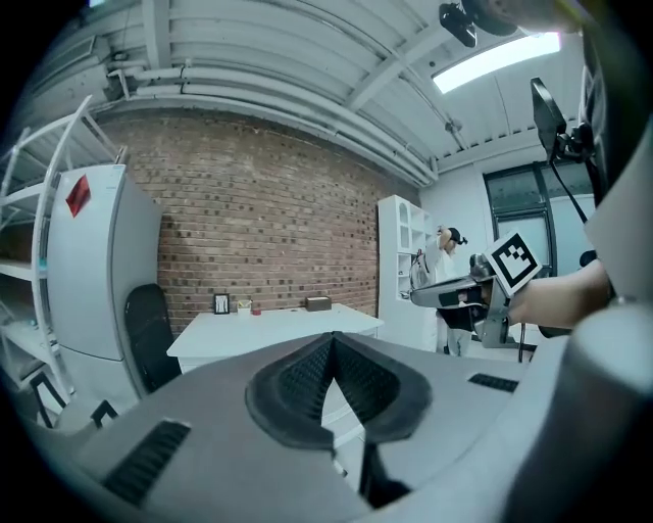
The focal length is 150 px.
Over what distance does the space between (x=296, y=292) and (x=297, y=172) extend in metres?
1.09

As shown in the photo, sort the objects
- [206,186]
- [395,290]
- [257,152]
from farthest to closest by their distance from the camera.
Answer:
[395,290], [257,152], [206,186]

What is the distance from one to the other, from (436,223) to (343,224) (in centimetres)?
176.0

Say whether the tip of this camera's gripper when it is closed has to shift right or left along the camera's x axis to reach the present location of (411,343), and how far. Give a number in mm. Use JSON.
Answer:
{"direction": "right", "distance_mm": 807}

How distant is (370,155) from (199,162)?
1.85 m

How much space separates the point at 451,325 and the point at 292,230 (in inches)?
48.84

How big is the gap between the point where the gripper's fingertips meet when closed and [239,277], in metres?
1.17

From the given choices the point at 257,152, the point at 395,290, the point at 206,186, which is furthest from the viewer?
the point at 395,290

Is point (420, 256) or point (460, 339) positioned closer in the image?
point (460, 339)

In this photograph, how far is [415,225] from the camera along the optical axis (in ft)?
6.04

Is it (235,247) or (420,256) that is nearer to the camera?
(235,247)

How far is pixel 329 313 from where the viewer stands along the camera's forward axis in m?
1.16

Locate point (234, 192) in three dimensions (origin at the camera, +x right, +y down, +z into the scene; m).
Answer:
(-0.734, -0.513, 1.033)

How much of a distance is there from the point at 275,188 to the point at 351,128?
1001 millimetres

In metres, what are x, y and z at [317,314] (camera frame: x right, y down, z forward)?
(-0.084, 0.423, 1.131)

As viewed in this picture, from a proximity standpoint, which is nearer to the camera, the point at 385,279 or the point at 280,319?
the point at 280,319

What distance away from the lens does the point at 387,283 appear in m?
1.63

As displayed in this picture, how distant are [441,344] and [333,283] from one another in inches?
56.35

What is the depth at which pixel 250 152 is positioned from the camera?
1.08 metres

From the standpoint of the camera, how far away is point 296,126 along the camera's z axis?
126.3cm

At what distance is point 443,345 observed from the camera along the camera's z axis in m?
1.35

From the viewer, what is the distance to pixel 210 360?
515mm

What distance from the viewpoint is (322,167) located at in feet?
4.74

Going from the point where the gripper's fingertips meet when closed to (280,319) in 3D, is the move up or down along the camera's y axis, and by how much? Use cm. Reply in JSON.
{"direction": "down", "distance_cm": 36.2}

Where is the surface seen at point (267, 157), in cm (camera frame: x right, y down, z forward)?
(-53.5, -88.5, 116.0)

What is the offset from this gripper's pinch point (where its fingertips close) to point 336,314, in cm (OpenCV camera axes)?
(4.8, 37.2, 103.0)

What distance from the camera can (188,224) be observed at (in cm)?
86.7
